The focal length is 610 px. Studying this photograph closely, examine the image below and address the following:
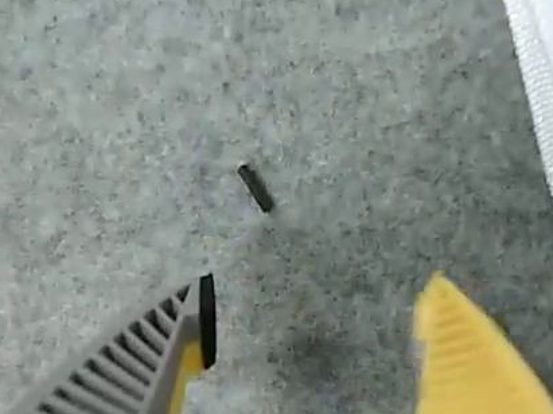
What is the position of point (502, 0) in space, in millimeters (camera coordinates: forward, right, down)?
(147, 53, -48)

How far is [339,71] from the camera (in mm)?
149

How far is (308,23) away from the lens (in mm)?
151

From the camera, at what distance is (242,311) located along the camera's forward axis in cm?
14.7

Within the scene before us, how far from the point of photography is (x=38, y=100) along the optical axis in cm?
15.6

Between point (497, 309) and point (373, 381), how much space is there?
1.26 inches

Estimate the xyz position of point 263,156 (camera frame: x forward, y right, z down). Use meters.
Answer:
(0.149, -0.003, -0.012)

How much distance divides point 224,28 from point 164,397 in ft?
0.309

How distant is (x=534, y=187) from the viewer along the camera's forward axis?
14.3 centimetres

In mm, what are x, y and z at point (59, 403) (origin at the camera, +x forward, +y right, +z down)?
(90, -32, 29)

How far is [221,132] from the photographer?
151mm

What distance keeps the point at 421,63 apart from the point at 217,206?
0.060m

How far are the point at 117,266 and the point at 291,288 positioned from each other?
1.71 inches

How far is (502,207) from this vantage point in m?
0.143

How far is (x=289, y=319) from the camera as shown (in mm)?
146

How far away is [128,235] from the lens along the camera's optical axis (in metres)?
0.151

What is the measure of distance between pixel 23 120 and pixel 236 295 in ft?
0.236

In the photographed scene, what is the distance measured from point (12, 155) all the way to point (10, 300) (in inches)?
1.47
